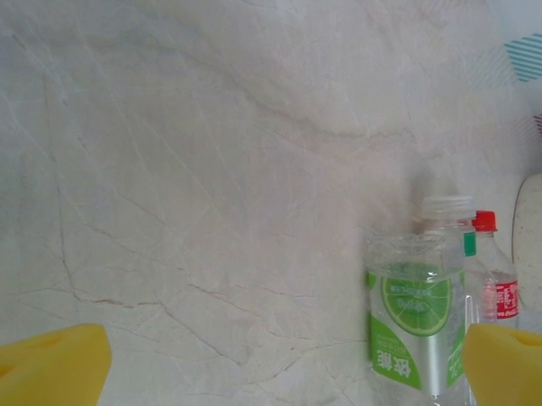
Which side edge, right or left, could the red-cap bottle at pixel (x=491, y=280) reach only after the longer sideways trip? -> left
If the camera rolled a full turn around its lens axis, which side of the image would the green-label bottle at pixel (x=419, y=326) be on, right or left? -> right
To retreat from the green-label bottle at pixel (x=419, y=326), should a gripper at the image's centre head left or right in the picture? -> left
